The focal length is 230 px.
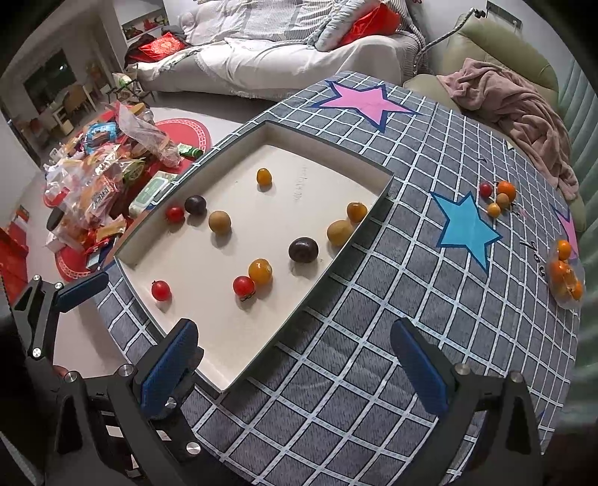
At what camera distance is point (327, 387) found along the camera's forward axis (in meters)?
0.180

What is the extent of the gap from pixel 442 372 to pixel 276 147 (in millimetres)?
335

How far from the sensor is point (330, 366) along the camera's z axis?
7.42 inches

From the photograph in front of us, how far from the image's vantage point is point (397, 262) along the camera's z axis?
22.7 centimetres

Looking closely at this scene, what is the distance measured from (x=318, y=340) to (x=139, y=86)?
2.741 meters

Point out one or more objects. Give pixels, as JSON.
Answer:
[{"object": "pink blanket", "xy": [516, 101]}]

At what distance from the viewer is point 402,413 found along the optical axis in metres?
0.161

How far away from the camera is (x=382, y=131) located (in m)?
0.332

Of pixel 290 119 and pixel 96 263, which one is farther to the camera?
pixel 96 263

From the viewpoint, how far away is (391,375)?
17.9 centimetres

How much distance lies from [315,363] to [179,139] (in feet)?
2.739

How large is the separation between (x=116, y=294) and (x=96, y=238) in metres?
0.357

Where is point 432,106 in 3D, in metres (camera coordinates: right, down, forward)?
(0.328, -0.351, 0.383)

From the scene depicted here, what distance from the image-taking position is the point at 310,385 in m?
0.183

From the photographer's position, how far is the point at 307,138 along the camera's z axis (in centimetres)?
28.6

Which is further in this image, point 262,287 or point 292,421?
point 262,287

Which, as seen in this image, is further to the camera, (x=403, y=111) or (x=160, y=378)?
(x=403, y=111)

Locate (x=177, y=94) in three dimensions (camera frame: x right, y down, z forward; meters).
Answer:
(-1.199, -1.663, 1.718)
